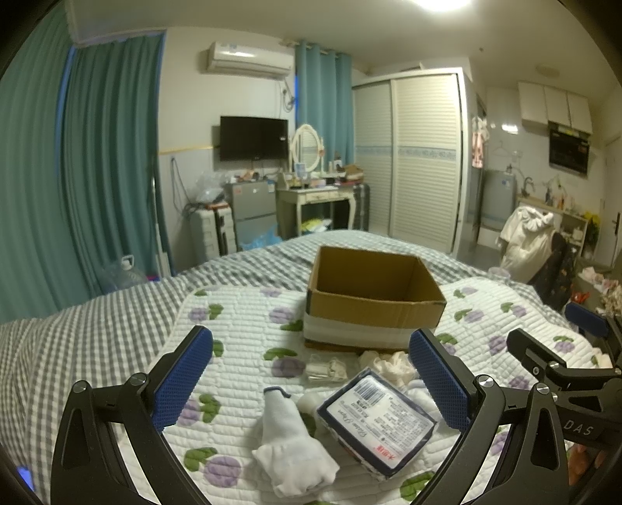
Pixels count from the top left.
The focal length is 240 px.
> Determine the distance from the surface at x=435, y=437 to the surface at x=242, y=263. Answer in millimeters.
About 556mm apart.
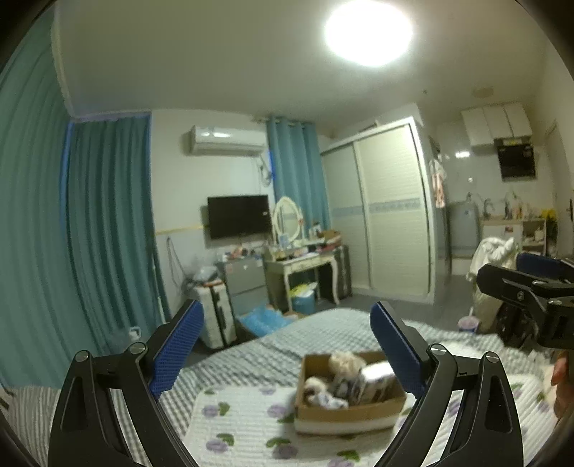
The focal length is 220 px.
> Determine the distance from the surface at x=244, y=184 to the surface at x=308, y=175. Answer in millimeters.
About 922mm apart.
